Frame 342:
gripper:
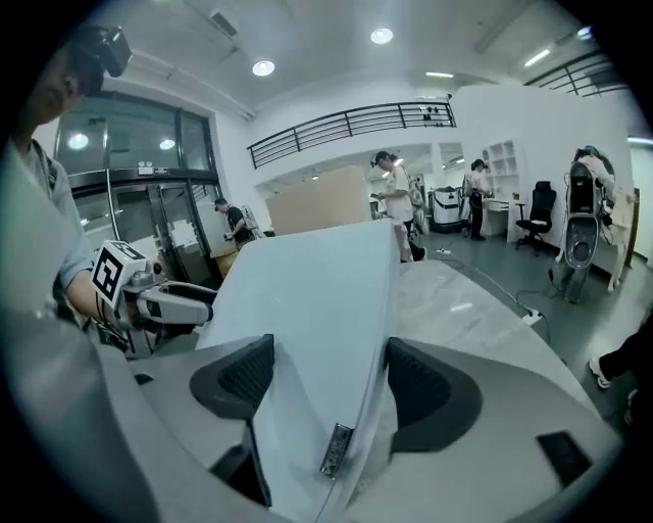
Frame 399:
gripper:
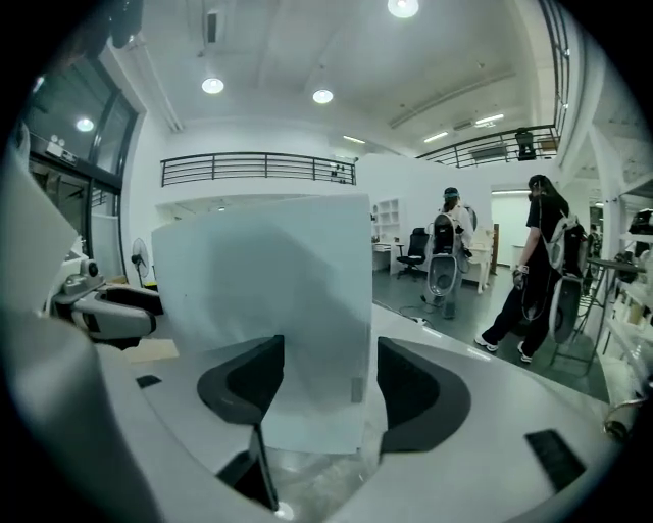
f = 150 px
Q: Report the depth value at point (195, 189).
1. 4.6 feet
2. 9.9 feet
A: 2
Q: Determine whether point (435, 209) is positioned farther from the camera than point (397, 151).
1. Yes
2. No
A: 2
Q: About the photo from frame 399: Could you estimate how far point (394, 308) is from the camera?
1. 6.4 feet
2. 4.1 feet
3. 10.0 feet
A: 1
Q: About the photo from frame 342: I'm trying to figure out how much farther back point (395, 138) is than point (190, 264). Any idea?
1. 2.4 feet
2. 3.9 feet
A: 1
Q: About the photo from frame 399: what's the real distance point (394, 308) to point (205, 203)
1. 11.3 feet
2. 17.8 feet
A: 2
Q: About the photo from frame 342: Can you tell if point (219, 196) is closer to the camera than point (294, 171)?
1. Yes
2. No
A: 1
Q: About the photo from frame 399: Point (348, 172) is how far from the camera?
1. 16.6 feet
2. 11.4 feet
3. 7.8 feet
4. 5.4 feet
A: 1
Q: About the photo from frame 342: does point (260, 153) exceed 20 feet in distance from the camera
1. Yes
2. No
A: 2
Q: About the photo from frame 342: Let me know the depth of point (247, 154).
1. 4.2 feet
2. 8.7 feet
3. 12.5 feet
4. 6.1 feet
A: 3
